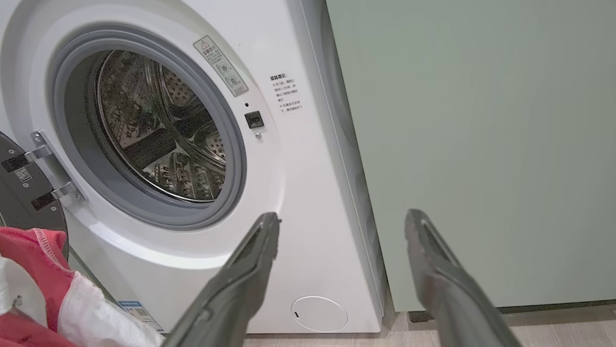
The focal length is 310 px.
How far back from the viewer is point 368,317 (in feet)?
1.920

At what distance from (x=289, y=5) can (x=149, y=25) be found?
194mm

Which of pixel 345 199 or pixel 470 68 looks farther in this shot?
pixel 345 199

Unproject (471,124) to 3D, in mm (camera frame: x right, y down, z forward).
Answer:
(206, -62, 372)

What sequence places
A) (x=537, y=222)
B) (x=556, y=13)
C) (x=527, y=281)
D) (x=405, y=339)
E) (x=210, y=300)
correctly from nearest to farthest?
1. (x=210, y=300)
2. (x=556, y=13)
3. (x=537, y=222)
4. (x=527, y=281)
5. (x=405, y=339)

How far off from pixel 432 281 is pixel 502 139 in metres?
0.375

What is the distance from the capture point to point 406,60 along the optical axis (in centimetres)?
35.3

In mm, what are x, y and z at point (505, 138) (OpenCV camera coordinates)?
(251, -45, 371)

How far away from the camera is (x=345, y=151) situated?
441 millimetres

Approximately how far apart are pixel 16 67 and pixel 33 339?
452mm

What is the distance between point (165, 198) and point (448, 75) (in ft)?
1.802

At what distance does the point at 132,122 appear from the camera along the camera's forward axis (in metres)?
0.641

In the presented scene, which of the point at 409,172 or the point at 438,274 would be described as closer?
the point at 438,274

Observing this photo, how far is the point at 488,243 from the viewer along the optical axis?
1.484 ft

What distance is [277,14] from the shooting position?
13.92 inches

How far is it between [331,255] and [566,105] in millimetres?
394

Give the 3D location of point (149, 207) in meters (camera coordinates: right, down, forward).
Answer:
(-0.295, 0.064, 0.610)

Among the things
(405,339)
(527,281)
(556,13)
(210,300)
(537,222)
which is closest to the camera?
(210,300)

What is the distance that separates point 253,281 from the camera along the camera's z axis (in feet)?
0.264

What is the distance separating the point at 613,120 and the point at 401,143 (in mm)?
258

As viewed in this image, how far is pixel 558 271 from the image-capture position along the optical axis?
45.2cm

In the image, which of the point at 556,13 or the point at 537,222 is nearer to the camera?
the point at 556,13

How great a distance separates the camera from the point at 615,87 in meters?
0.316
